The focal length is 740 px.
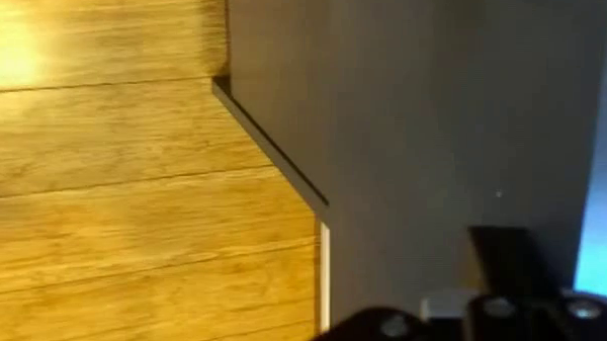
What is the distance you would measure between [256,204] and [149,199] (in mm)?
161

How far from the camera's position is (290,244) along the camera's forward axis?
1197 millimetres

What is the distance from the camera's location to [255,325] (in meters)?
1.233

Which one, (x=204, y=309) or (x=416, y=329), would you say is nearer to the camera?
(x=416, y=329)

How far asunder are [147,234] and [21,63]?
0.297m

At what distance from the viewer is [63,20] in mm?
965

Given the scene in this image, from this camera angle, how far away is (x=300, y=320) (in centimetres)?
126.1

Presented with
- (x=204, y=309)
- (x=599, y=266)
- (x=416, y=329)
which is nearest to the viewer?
(x=416, y=329)

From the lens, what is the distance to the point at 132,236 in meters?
1.104

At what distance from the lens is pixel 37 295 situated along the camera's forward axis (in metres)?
1.091

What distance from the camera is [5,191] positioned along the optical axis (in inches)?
40.21

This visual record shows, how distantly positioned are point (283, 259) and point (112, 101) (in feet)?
1.224

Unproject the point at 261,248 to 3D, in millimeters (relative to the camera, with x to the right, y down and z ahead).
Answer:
(-65, 124, 1183)

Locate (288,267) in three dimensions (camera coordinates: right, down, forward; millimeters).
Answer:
(-23, 159, 1213)

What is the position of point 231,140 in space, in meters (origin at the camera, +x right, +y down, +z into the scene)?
(-0.104, -0.044, 1.096)

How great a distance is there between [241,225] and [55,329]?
310mm

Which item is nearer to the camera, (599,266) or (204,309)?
(599,266)

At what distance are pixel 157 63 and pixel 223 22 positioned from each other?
10.4 centimetres

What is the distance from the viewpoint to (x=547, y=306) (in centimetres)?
12.4

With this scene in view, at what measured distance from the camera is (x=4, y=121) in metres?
0.987

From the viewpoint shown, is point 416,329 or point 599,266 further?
point 599,266

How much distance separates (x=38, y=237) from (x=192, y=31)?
35.7cm

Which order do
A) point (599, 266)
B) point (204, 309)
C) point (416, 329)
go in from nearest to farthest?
point (416, 329)
point (599, 266)
point (204, 309)
